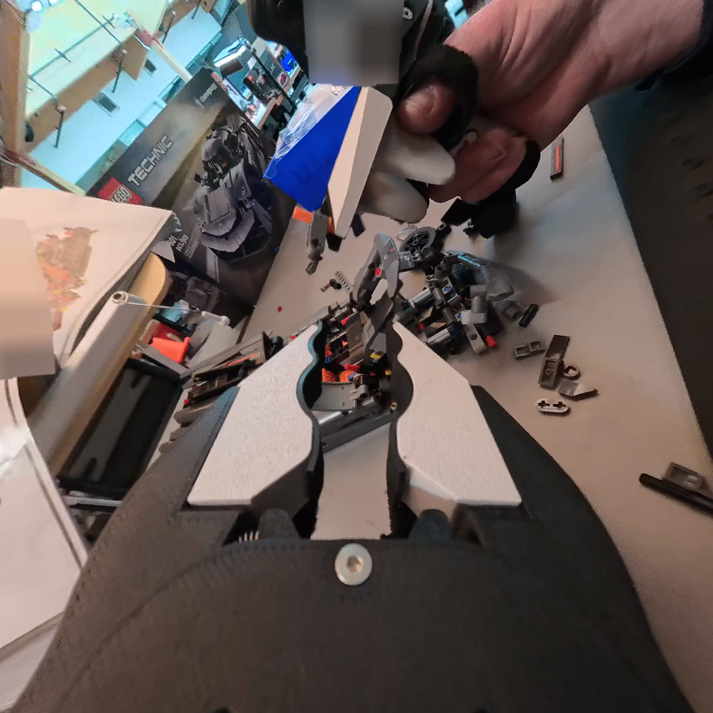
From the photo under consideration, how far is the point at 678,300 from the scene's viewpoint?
142 millimetres

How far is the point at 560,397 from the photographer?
6.57 inches

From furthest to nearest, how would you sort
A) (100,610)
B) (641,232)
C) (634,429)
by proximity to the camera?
(641,232) > (634,429) > (100,610)

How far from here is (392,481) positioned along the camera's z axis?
0.246 ft

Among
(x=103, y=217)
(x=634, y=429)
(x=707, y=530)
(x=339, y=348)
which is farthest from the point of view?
(x=103, y=217)

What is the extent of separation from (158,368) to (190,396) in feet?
3.71

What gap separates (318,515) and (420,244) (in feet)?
0.85

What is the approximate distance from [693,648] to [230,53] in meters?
3.45

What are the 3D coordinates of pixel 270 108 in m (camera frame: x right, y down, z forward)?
(-0.689, -1.979, 2.388)

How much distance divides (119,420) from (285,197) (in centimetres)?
102.2

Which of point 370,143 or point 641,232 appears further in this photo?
point 641,232

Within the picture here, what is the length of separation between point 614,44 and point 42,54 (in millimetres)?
7838

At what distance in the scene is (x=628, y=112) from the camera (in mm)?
202

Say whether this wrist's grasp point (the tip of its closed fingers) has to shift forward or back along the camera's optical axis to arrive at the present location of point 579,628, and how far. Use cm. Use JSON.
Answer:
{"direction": "back", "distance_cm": 10.9}

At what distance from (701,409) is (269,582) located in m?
0.18

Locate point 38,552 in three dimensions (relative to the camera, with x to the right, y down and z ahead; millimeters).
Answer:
(-179, 110, 169)

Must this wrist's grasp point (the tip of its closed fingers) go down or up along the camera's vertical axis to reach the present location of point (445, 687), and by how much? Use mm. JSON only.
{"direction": "down", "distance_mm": 57}

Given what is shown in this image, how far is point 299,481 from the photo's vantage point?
0.07 metres

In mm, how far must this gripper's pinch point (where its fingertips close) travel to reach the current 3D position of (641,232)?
172

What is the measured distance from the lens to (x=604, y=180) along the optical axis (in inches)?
8.30

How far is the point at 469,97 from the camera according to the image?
0.14 m

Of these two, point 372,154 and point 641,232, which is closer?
point 372,154

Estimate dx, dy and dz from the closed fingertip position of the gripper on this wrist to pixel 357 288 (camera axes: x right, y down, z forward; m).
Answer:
(0.001, -0.038, 0.083)

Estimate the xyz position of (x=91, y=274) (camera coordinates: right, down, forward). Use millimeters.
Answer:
(-254, -78, 287)

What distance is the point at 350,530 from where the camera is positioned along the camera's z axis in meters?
0.21

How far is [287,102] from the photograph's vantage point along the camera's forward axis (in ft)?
8.50

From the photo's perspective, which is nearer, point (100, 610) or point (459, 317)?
point (100, 610)
